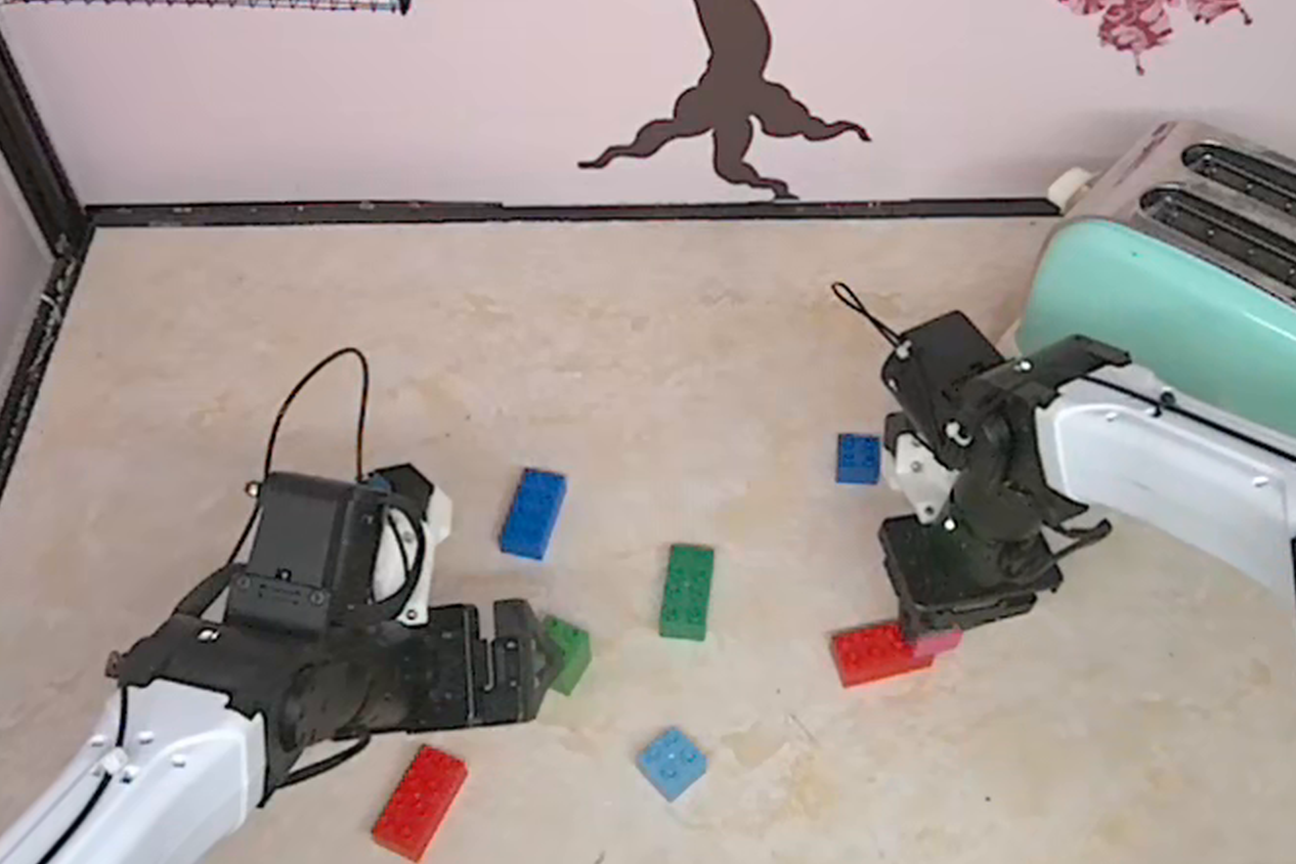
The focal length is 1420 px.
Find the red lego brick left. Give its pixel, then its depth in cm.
(411, 818), 88.3 cm
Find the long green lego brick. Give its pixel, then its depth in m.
(685, 569), 1.000 m
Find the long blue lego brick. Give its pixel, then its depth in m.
(532, 528), 1.014 m
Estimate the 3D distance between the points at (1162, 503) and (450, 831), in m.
0.504
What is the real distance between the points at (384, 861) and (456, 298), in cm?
46.3
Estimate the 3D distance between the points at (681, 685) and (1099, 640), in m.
0.291
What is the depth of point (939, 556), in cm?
85.6
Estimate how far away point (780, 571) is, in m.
1.017
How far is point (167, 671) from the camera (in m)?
0.600
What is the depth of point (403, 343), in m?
1.147
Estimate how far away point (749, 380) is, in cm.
112.6
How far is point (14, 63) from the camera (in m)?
1.134
